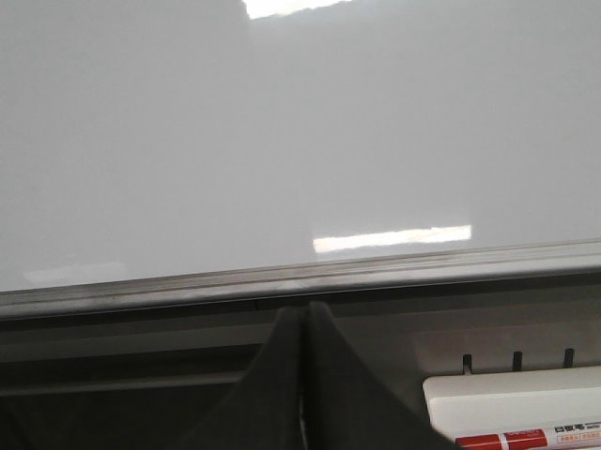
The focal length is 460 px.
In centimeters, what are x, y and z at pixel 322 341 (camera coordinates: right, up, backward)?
(0.4, -2.5, -9.3)

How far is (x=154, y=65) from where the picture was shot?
327 millimetres

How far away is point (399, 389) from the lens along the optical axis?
39.8 cm

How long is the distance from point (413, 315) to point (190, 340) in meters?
0.179

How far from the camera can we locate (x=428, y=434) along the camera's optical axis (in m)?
0.063

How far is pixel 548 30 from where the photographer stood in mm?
284

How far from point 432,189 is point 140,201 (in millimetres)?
211

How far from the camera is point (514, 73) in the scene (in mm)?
292

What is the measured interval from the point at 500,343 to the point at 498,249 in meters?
0.111

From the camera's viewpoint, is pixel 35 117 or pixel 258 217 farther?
pixel 35 117

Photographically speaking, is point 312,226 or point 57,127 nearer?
point 312,226

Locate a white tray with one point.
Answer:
[517, 402]

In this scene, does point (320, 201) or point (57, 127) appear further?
point (57, 127)

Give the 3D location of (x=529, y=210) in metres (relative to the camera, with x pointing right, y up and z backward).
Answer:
(0.145, 0.003, -0.299)

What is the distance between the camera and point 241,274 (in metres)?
0.328

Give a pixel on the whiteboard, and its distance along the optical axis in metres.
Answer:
(281,130), 0.320 metres

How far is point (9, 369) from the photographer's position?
1.384ft

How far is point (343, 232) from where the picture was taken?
0.317 metres

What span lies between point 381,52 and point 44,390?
419 mm

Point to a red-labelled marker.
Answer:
(507, 439)
